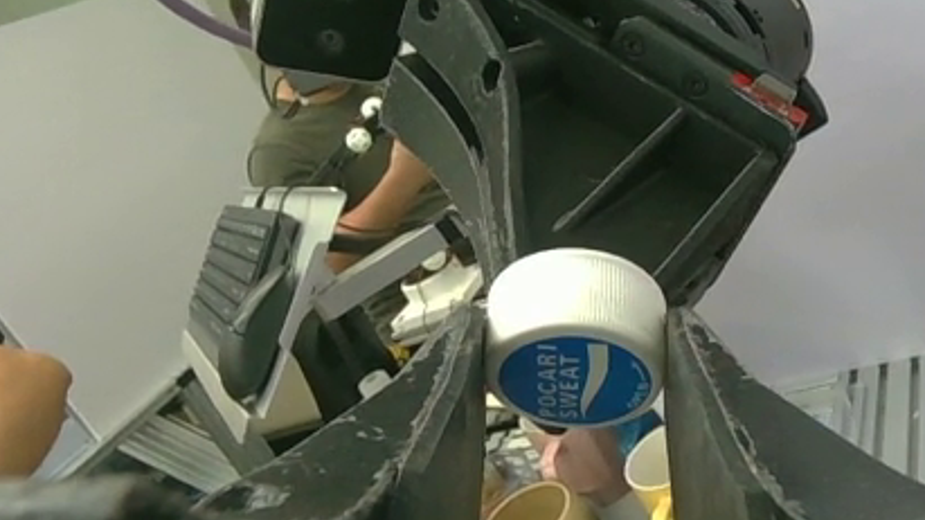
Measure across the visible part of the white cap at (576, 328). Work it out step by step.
Real size: about 2.9 cm
Endpoints: (576, 250), (576, 426)
Size in the image = 426 - 250 = 176 px
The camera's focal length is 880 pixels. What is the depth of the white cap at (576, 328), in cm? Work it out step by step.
Depth = focal length * real size / size in the image = 880 * 2.9 / 176 = 14.5 cm
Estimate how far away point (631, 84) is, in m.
0.209
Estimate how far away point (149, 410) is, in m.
2.165
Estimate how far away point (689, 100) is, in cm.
20.7
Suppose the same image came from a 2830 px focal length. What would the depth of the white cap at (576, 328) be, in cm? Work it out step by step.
Depth = focal length * real size / size in the image = 2830 * 2.9 / 176 = 46.6 cm
